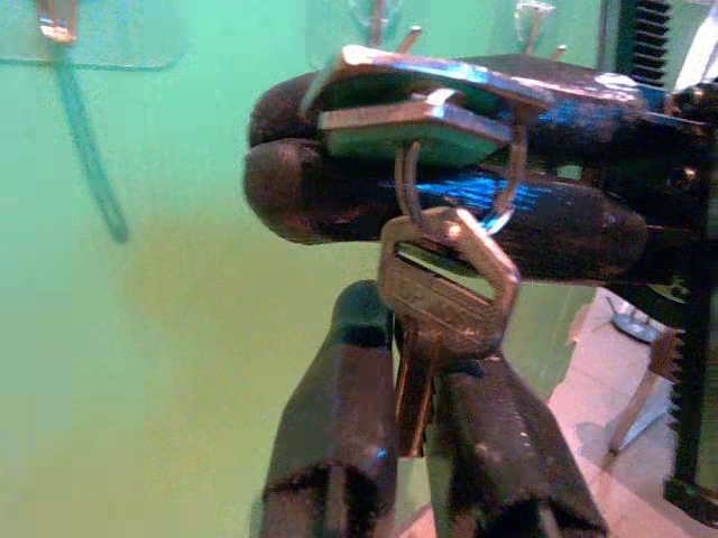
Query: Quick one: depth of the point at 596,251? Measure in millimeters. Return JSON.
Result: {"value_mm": 66}
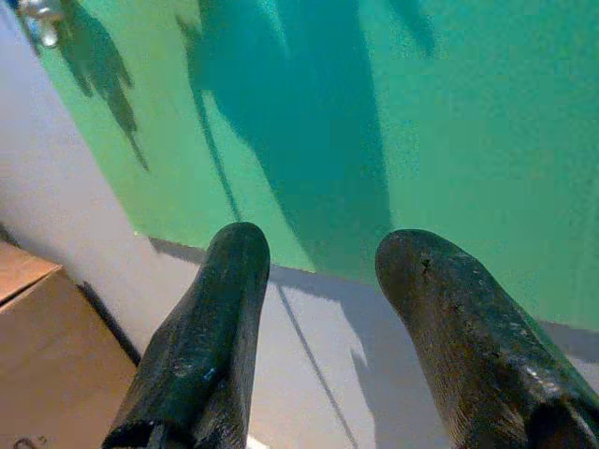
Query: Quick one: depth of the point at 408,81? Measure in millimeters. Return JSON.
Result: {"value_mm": 174}
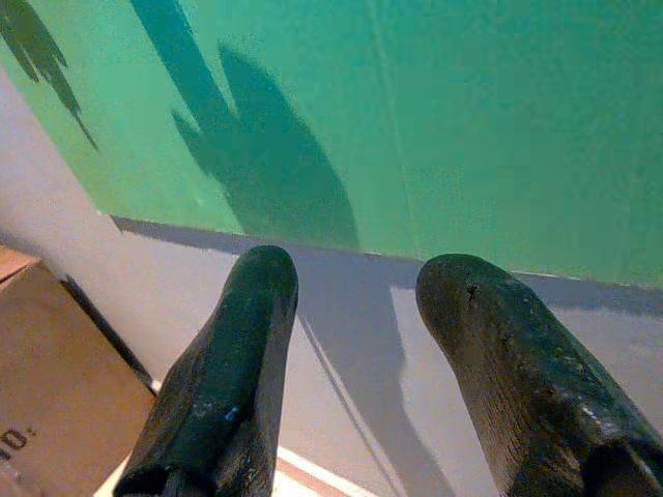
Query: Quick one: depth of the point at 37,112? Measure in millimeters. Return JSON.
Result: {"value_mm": 425}
